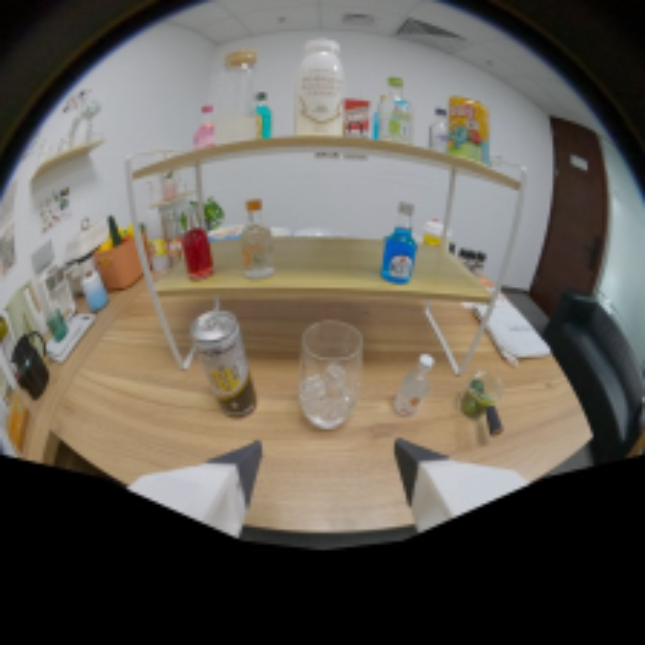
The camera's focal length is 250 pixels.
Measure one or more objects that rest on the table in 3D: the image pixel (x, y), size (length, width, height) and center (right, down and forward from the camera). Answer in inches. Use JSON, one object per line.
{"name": "silver beverage can", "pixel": [217, 338], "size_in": [2.0, 2.0, 5.7], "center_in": [-4.5, 2.6, 11.4]}
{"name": "clear drinking glass", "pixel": [332, 352], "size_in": [2.6, 2.5, 5.3], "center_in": [0.3, 2.9, 11.4]}

